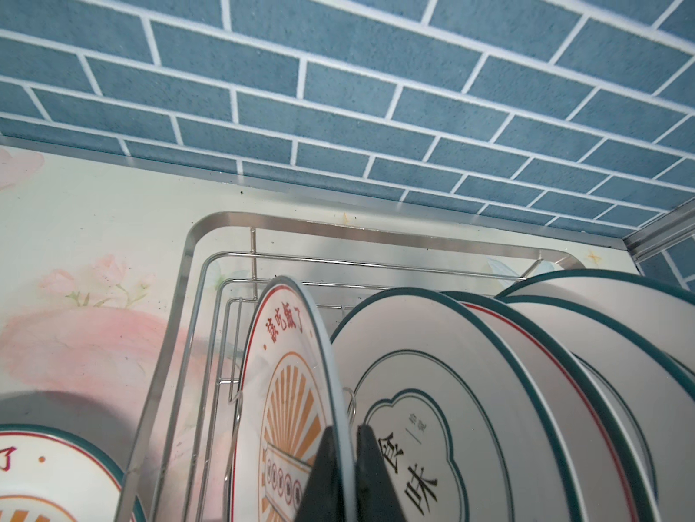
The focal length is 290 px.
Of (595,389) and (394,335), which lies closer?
(595,389)

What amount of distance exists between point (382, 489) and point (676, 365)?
150mm

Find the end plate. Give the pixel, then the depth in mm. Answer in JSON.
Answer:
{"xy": [282, 384], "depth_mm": 154}

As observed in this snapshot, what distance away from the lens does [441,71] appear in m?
0.279

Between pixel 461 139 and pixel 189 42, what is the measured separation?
0.281 m

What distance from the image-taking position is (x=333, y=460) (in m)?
0.075

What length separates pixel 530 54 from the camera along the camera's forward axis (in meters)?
0.270

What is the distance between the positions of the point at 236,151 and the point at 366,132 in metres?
0.152

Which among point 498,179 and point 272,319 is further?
point 498,179

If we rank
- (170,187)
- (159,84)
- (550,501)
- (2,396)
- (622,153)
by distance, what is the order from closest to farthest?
1. (550,501)
2. (2,396)
3. (159,84)
4. (170,187)
5. (622,153)

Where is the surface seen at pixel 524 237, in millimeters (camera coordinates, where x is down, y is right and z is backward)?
(-30, 253, -422)

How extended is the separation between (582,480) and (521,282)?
0.122m

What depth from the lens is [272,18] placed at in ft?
0.797

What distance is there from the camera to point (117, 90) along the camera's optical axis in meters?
0.286

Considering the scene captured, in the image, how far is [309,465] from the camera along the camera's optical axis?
0.408 feet

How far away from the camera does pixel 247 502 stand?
0.168m

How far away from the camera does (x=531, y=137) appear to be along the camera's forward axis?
341mm

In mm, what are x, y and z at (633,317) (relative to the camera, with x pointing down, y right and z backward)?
(28, 150, -154)
